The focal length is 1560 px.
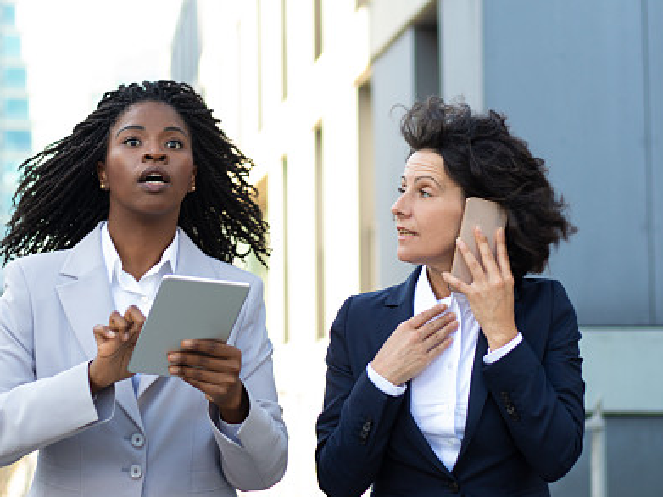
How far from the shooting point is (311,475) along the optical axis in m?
22.3

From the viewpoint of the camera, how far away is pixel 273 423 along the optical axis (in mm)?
3589

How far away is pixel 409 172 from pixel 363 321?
391mm

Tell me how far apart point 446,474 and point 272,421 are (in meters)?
0.42

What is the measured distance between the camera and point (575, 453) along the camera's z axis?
11.8 feet

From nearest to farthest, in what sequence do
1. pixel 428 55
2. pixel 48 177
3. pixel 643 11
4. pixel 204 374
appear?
1. pixel 204 374
2. pixel 48 177
3. pixel 643 11
4. pixel 428 55

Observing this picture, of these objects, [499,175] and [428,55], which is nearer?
[499,175]

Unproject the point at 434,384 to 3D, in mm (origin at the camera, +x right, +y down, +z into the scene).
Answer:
(244, 321, 3732)

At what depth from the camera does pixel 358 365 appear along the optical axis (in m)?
3.83

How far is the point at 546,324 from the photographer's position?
12.4ft

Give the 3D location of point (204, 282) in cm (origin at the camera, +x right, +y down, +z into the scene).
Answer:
(-26, 7, 313)

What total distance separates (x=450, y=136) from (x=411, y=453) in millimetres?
764

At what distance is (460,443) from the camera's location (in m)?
3.67

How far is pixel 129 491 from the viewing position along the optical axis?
3581 mm

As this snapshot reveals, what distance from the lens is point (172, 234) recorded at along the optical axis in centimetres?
388

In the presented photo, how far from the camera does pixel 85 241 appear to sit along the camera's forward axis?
3842 millimetres

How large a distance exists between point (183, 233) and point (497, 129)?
847mm

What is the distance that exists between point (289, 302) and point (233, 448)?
26497mm

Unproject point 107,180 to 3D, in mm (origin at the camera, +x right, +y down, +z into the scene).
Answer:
(-568, -172, 3931)

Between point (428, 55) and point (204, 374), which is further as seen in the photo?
point (428, 55)

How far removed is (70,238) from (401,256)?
972 millimetres

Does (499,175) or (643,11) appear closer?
(499,175)

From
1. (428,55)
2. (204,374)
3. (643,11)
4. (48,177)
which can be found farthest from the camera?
(428,55)
